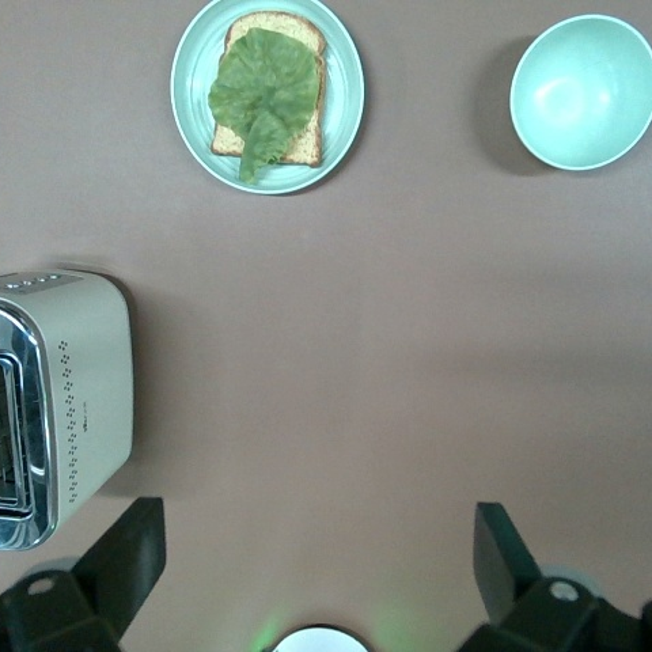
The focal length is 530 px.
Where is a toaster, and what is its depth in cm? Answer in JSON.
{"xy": [30, 347], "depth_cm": 45.0}
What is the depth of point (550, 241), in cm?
57.1
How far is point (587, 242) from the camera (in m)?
0.569
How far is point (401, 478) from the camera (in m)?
0.651
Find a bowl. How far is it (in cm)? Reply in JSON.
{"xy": [586, 82], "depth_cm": 52.3}
